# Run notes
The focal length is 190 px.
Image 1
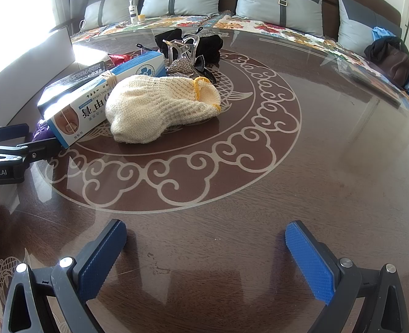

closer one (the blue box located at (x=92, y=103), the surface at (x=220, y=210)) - the surface at (x=220, y=210)
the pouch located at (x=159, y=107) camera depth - 140mm
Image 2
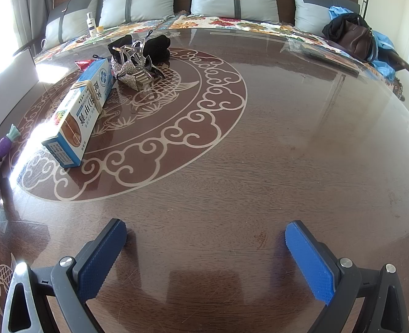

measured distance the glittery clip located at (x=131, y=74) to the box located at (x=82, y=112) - 88mm
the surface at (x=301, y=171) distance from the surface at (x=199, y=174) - 83mm
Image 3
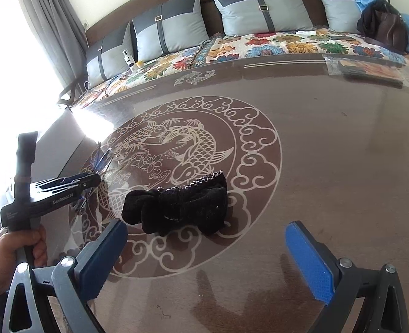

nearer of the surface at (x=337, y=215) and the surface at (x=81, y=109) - the surface at (x=337, y=215)
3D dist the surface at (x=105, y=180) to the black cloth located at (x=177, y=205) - 181mm
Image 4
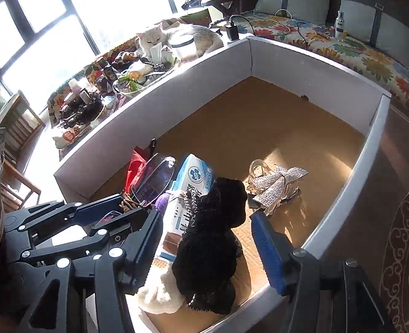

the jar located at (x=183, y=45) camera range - 549mm
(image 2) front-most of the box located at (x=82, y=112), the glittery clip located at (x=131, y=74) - the box
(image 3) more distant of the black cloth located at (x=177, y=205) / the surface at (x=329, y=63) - the surface at (x=329, y=63)
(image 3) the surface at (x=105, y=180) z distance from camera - 278mm
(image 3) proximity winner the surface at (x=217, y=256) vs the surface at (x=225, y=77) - the surface at (x=217, y=256)
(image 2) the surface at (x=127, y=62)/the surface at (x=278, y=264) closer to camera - the surface at (x=278, y=264)
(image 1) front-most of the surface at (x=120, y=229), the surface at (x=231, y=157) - the surface at (x=120, y=229)
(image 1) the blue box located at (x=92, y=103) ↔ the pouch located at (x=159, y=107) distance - 75mm
